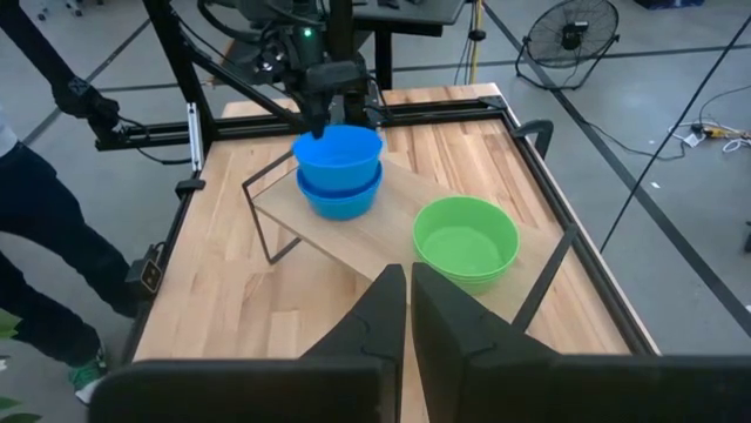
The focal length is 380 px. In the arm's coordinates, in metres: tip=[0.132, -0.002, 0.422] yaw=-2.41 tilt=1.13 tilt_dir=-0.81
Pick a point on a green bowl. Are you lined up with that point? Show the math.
Green bowl: at (465, 233)
Going straight down, the gripper lands: below the image
Error right in the image: about 0.092 m
Error up in the image: about 0.256 m
Image right, in the arm's axes = (cos(yaw), sin(yaw)) = (cos(-2.41), sin(-2.41)) = (-0.744, -0.668)
Image up, in the arm's axes = (-sin(yaw), cos(yaw)) = (0.668, -0.744)
Move = error right * image right + error up * image up = 0.092 * (-0.744, -0.668) + 0.256 * (0.668, -0.744) = (0.103, -0.252) m
Goal = tip + move = (0.132, -0.002) + (0.103, -0.252) = (0.235, -0.254) m
Distance to move = sqrt(0.103^2 + (-0.252)^2) = 0.272 m
Lined up (within 0.02 m)? 0.272 >= 0.02, so no
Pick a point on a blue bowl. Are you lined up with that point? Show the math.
Blue bowl: at (332, 207)
Going straight down, the gripper lands: below the image
Error right in the image: about -0.078 m
Error up in the image: about 0.297 m
Image right, in the arm's axes = (cos(yaw), sin(yaw)) = (cos(-2.41), sin(-2.41)) = (-0.744, -0.668)
Image up, in the arm's axes = (-sin(yaw), cos(yaw)) = (0.668, -0.744)
Move = error right * image right + error up * image up = -0.078 * (-0.744, -0.668) + 0.297 * (0.668, -0.744) = (0.256, -0.169) m
Goal = tip + move = (0.132, -0.002) + (0.256, -0.169) = (0.388, -0.171) m
Distance to move = sqrt(0.256^2 + (-0.169)^2) = 0.307 m
Lined up (within 0.02 m)? 0.307 >= 0.02, so no
